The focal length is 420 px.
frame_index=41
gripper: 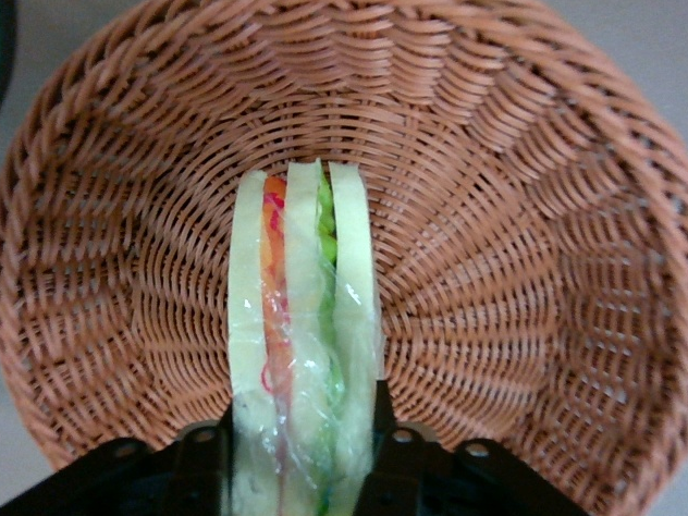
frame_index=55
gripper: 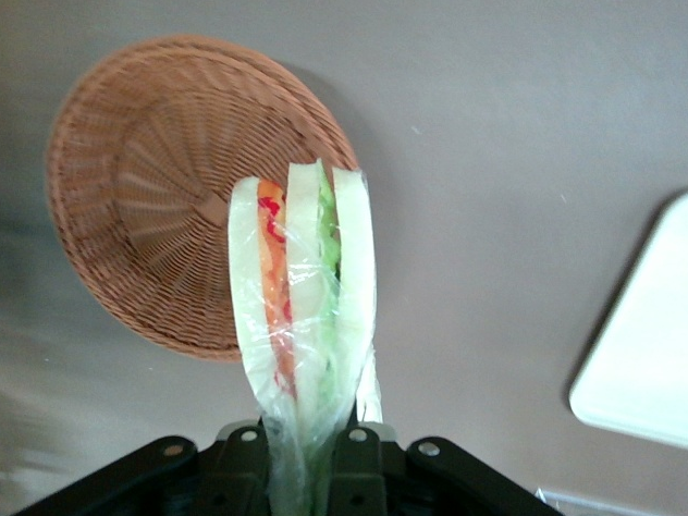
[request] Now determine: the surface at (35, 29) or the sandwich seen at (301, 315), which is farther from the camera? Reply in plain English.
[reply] The surface at (35, 29), by depth.
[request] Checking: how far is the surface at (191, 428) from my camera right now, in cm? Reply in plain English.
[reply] That's 53.9 cm.
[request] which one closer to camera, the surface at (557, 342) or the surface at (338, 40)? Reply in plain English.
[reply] Pretty sure it's the surface at (338, 40).
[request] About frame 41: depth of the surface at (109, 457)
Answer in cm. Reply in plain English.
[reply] About 10.3 cm.
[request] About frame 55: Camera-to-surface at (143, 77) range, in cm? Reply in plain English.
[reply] Roughly 35.3 cm from the viewpoint.
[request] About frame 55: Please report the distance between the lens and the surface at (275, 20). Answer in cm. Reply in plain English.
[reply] I'd estimate 36.2 cm.
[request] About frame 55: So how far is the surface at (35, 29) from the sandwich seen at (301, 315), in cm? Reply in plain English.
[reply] Approximately 43.5 cm.
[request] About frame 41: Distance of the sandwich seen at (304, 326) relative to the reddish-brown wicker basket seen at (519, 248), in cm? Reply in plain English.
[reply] Around 11.0 cm.
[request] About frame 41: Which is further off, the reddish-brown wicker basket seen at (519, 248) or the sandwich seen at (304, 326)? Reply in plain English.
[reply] It's the reddish-brown wicker basket.
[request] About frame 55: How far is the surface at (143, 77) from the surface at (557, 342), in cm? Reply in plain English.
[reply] I get 46.8 cm.
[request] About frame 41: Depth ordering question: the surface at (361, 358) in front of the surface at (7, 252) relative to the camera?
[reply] Yes.
